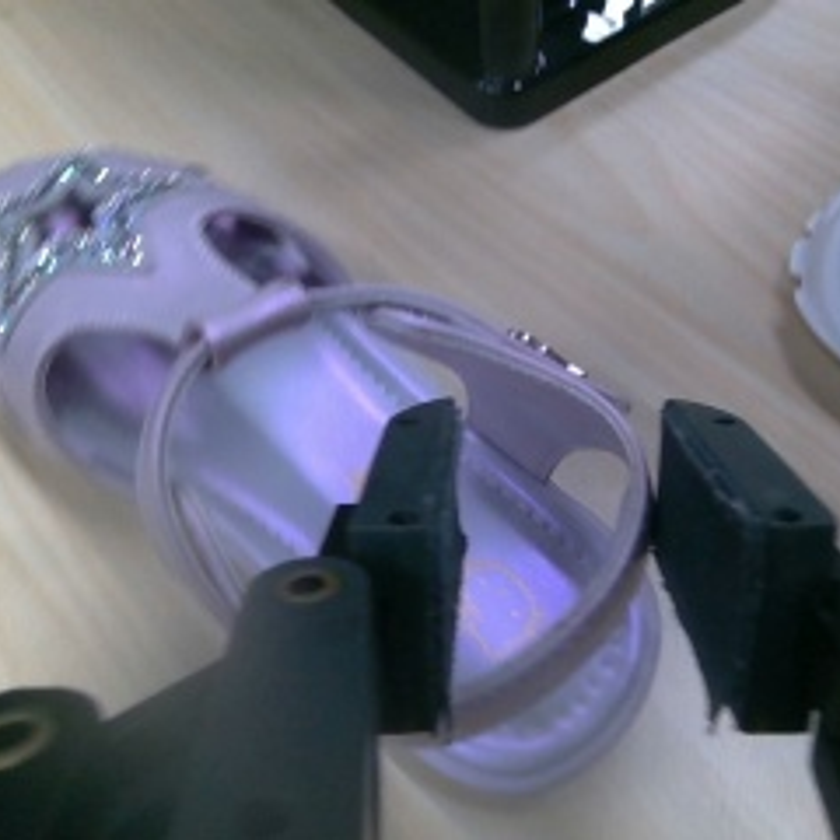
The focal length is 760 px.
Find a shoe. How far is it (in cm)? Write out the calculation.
Pixel: (92, 257)
Endpoints: (0, 172), (646, 693)
Apparent size = √((646 − 0)² + (693 − 172)²) = 830 px
Real size ≈ 16.5 cm
Depth = focal length × real size / apparent size = 760 × 16.5 / 830 = 15.1 cm
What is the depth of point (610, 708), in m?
0.137
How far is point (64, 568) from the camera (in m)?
0.159
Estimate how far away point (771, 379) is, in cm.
18.2
